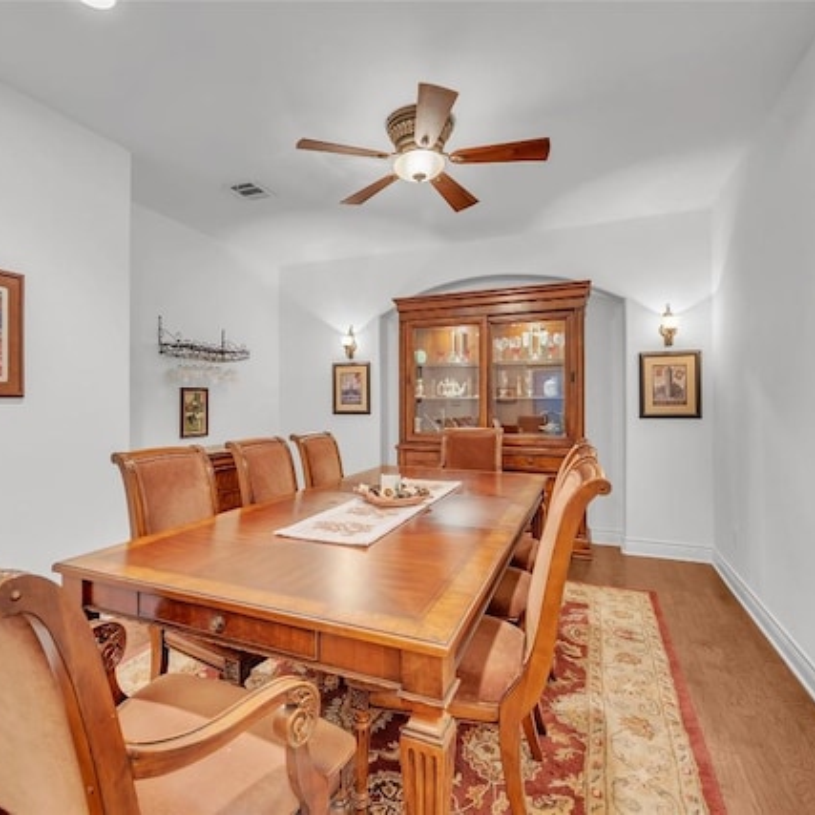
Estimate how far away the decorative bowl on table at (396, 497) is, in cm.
222.5
